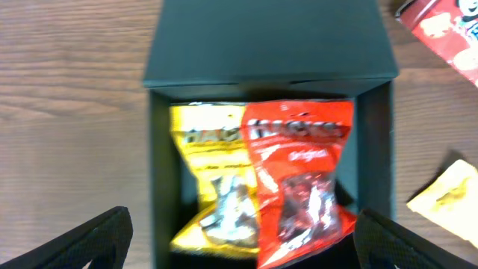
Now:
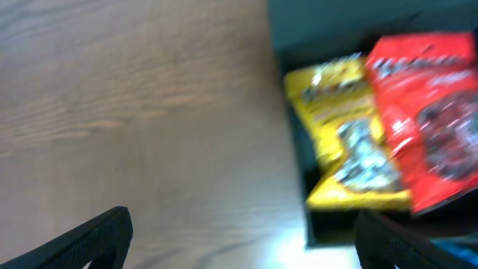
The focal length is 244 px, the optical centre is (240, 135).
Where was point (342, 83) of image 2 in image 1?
[226, 128]
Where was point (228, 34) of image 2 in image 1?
[129, 40]
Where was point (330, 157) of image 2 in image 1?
[206, 198]
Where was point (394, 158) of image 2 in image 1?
[260, 212]
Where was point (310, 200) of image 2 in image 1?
[173, 242]
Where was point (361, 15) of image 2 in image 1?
[239, 72]
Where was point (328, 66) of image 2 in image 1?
[214, 109]
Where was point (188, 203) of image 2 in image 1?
[68, 217]
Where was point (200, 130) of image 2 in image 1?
[88, 143]
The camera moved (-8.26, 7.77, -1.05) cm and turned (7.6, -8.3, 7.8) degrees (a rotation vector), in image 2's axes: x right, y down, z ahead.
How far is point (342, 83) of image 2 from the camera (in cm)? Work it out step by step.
Same point in image 1: (226, 128)
Lens distortion: small
Without the rotation = (226, 128) rotated by (-7.6, 8.3, -7.8) degrees = (263, 160)
Parallax in x = 263 - 342 = -79 px
Pixels from centre = 263 - 240 = 23 px
Depth = (focal length * move right - pixels from centre * move ahead) / parallax = (244 * (-8.26) - 23 * (-1.05)) / (-79) = (-2015.44 - (-24.15)) / (-79) = -1991.29 / (-79) = 25.2 cm
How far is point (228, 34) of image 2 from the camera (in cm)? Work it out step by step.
Same point in image 1: (129, 40)
Lens distortion: small
Without the rotation = (129, 40) rotated by (-7.6, 8.3, -7.8) degrees = (164, 92)
Parallax in x = 164 - 228 = -64 px
Pixels from centre = 164 - 240 = -76 px
Depth = (focal length * move right - pixels from centre * move ahead) / parallax = (244 * (-8.26) - (-76) * (-1.05)) / (-64) = (-2015.44 - 79.8) / (-64) = -2095.24 / (-64) = 32.7 cm
